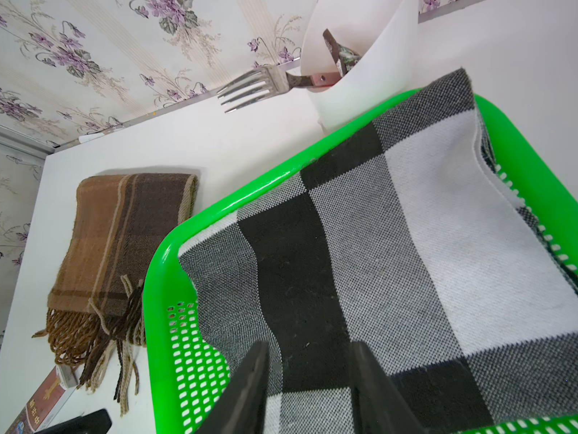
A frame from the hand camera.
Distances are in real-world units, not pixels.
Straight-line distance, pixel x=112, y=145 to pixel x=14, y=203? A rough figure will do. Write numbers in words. Thirty centimetres.
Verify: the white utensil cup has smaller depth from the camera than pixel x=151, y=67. Yes.
